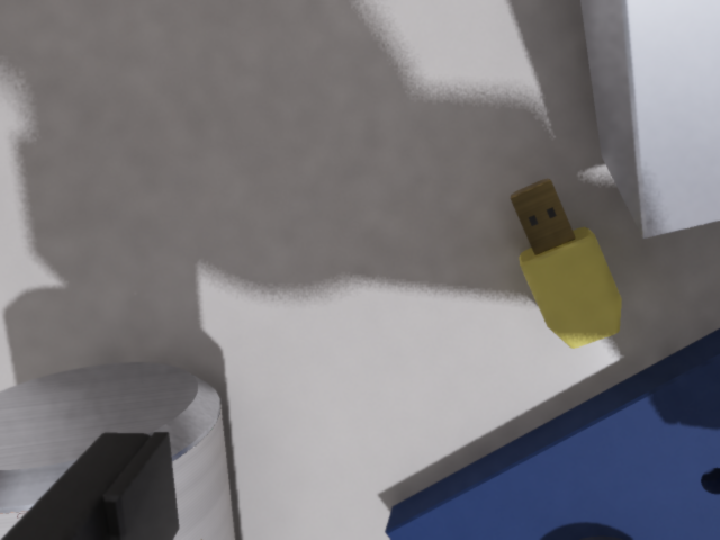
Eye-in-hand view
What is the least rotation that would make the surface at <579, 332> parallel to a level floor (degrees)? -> 18
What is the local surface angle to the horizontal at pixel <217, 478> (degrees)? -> 81
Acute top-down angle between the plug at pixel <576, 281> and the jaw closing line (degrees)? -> 64
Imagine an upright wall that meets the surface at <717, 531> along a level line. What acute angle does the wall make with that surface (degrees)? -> 90
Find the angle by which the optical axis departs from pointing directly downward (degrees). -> 19
